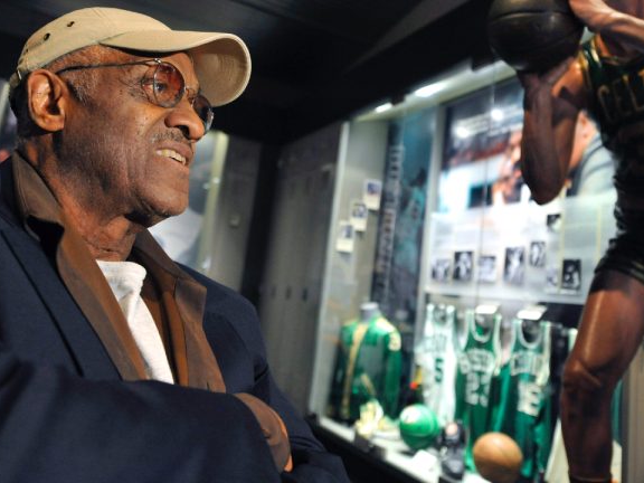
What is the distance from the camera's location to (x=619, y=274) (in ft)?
5.86

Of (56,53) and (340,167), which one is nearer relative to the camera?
(56,53)

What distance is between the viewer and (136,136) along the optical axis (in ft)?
3.34

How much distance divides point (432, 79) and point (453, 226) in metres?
1.03

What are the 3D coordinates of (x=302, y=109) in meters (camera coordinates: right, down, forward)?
(-0.19, -1.27, 5.56)

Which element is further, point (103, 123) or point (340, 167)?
point (340, 167)

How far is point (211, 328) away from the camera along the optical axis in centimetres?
108

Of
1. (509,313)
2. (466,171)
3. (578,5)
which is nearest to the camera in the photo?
(578,5)

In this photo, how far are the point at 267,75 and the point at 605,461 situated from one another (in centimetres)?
443

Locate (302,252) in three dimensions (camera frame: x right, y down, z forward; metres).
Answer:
(-0.18, 0.10, 5.25)

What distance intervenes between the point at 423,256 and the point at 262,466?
373 cm

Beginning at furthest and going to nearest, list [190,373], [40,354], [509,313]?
[509,313], [190,373], [40,354]

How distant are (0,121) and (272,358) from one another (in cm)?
308

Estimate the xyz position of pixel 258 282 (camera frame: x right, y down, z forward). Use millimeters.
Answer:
(-642, 417, 5933)

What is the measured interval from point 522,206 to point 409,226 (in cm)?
108

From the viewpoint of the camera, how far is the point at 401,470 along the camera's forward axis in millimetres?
3210

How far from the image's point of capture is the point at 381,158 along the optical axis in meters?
4.69

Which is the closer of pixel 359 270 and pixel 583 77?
pixel 583 77

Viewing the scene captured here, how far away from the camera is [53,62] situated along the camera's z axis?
3.40 ft

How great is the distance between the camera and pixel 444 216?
4188mm

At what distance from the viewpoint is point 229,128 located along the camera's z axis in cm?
575

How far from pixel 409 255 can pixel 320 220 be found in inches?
39.0

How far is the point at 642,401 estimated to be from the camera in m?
2.25
